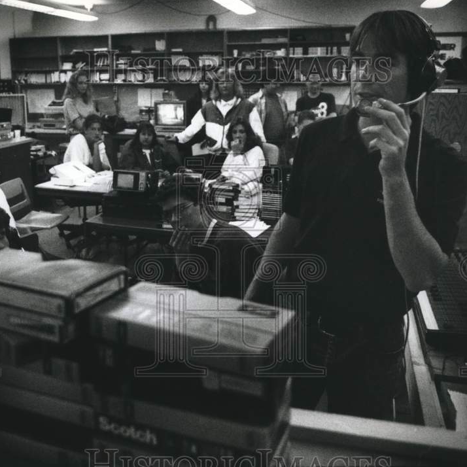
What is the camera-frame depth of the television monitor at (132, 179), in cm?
272.3
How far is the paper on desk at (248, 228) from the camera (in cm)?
242.0
